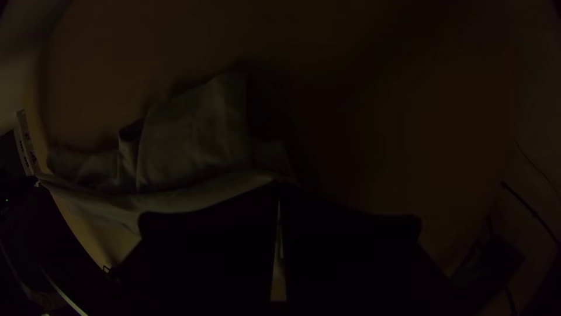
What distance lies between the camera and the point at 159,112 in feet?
0.43

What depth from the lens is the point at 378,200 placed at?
0.594ft

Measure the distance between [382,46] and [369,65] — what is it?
0.02 m

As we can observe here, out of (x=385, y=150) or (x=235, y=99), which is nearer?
(x=235, y=99)

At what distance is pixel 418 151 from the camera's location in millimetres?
160

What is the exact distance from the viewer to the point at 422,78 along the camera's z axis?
0.14 m

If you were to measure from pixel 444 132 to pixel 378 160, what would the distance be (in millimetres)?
80

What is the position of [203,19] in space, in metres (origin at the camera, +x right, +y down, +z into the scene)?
(-0.062, -0.094, 0.137)

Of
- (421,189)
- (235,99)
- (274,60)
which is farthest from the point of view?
(421,189)

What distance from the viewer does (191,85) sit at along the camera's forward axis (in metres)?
0.16

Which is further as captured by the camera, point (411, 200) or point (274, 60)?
point (411, 200)

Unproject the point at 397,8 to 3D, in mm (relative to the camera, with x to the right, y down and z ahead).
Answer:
(97, -103, 120)

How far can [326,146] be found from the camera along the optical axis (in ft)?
0.54

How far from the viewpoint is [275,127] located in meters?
0.16

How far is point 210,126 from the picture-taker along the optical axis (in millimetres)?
126

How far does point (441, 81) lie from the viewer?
0.14 m

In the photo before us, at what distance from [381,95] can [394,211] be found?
132mm

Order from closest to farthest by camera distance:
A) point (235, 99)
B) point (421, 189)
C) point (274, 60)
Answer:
point (235, 99) → point (274, 60) → point (421, 189)

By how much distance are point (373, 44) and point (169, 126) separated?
16.5cm

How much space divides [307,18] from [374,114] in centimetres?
9.4

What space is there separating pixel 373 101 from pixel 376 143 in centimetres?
3.8

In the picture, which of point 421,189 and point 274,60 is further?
point 421,189

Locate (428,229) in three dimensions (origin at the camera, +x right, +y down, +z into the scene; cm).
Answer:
(20.4, 13.1, 19.4)
